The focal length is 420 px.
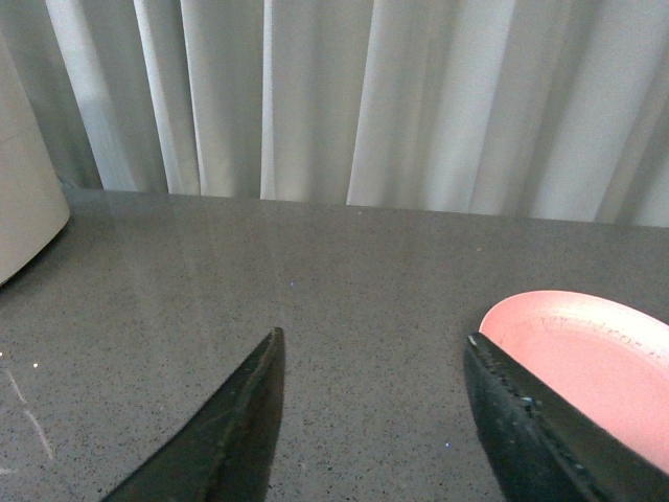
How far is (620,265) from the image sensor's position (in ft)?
1.89

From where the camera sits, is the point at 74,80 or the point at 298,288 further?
the point at 74,80

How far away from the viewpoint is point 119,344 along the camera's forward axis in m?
0.44

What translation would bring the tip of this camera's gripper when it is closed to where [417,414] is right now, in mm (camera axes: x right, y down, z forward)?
(65, 118, 267)

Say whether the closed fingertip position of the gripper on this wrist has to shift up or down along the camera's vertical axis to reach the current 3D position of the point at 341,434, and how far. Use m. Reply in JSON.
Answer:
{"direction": "down", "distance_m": 0.128}

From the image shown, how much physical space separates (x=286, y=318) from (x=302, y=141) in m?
0.34

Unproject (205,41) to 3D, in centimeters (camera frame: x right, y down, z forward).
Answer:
(-18.6, -31.2, 59.9)

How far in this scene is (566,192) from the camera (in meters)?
0.68

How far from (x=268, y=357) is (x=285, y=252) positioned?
1.689 feet

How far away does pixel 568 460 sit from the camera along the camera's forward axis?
65 mm

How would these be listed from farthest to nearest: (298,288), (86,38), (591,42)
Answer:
(86,38) > (591,42) > (298,288)

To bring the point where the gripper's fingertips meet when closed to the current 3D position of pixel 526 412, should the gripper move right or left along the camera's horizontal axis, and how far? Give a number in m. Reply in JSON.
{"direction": "right", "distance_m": 0.026}

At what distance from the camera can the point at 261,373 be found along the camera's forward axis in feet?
0.27

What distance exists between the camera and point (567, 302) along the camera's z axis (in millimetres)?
473

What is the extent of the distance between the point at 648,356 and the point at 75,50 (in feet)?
2.81

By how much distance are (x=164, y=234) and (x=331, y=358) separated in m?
0.37

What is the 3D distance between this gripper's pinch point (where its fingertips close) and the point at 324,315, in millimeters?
384

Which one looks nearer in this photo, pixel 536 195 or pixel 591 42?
pixel 591 42

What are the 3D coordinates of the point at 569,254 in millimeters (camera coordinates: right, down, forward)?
(341, -4, 601)

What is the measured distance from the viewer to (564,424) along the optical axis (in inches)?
2.63

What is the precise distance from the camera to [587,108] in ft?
2.00

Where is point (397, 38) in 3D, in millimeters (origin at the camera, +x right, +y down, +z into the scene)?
(89, -306, 579)

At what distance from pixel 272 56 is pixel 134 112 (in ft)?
0.91

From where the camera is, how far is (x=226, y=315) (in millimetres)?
481

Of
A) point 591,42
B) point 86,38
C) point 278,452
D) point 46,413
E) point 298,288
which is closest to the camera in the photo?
point 278,452

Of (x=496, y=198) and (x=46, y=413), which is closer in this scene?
(x=46, y=413)

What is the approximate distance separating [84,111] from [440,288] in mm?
647
